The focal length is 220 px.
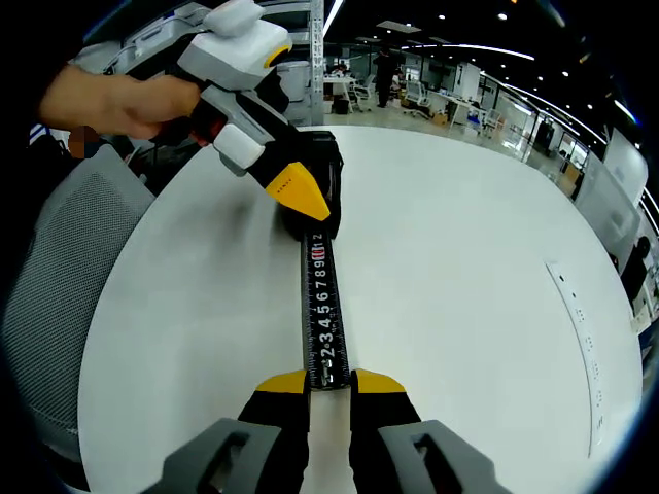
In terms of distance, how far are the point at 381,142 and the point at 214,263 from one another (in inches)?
14.78

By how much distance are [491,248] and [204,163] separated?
1.615 ft

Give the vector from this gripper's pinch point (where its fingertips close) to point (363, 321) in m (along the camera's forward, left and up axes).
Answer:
(0.030, -0.020, 0.019)

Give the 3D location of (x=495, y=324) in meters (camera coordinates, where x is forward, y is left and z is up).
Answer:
(0.148, -0.146, -0.055)

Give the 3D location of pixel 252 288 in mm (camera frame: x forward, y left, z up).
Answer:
(170, 65, -21)

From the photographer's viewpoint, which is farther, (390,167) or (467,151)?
(467,151)

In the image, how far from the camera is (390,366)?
13.3 centimetres

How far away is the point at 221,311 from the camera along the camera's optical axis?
0.513ft

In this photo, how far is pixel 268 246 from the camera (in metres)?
0.200

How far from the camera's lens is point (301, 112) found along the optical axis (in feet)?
2.787

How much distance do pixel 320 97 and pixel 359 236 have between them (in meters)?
0.865

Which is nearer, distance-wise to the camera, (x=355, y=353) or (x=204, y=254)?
(x=355, y=353)

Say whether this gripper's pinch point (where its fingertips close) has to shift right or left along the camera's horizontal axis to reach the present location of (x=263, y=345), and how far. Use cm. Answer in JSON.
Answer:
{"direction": "left", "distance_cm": 5.3}

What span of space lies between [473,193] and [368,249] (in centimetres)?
22.6

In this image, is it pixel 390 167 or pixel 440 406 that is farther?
pixel 390 167

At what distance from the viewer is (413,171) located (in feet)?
0.995

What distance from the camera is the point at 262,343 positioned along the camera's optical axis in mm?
143

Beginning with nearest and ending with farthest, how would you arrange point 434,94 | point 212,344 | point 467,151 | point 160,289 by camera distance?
point 212,344 < point 160,289 < point 467,151 < point 434,94

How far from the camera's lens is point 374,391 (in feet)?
0.267

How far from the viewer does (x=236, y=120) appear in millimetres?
118

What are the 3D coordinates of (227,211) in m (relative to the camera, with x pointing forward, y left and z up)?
(0.237, 0.127, 0.062)

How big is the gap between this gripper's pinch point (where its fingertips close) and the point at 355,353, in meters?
0.019

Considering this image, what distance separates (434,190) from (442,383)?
0.247 metres

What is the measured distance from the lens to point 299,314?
15.8 centimetres

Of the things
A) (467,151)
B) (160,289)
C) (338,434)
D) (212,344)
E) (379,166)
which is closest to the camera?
(338,434)

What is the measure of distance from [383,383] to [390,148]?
0.396m

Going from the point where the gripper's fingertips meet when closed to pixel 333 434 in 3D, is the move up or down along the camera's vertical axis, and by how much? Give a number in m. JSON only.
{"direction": "down", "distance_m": 0.045}
